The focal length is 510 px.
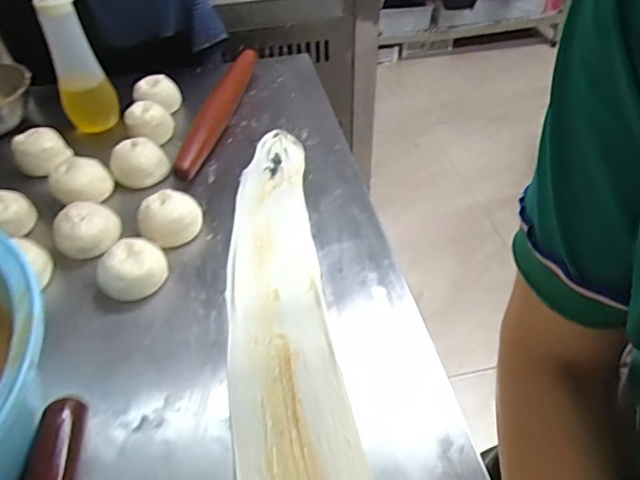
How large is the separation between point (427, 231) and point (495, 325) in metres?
0.44

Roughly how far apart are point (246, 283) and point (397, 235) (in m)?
1.30

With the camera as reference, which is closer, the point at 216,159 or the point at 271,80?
the point at 216,159

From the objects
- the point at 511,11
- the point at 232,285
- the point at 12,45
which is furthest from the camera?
the point at 511,11

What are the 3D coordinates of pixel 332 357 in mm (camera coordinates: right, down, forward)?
(13, 122, 525)

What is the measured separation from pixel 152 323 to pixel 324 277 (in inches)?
7.78

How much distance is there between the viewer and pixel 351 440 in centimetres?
46.2

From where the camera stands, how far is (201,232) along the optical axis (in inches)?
25.17

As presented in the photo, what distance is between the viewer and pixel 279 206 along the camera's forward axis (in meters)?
0.67

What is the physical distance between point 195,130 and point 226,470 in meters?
0.51

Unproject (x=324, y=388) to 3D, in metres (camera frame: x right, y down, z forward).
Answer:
(0.005, 0.147, 0.498)

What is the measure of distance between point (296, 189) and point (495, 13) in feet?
7.68

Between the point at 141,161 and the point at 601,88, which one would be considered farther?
the point at 141,161

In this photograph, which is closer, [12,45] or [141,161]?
[141,161]

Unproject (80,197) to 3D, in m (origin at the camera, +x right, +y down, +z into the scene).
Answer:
(-0.325, -0.058, 0.686)

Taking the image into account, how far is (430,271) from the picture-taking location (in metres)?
1.73

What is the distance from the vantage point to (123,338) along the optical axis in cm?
54.8

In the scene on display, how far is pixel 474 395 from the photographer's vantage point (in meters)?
1.41

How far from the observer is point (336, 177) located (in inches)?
28.17

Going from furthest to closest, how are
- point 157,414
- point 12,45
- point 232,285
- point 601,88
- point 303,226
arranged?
point 12,45
point 303,226
point 232,285
point 157,414
point 601,88

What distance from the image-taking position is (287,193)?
0.69 meters

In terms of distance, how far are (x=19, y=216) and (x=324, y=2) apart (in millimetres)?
705

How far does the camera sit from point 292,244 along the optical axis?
2.030ft
